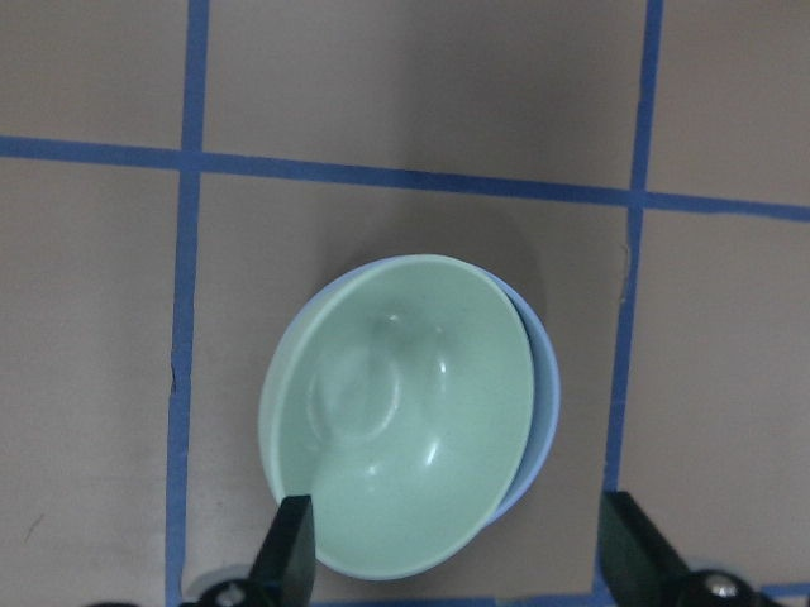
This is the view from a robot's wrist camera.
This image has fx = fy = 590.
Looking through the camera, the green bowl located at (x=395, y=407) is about 0.313 metres away.
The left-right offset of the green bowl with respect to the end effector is 0.021 metres to the left.
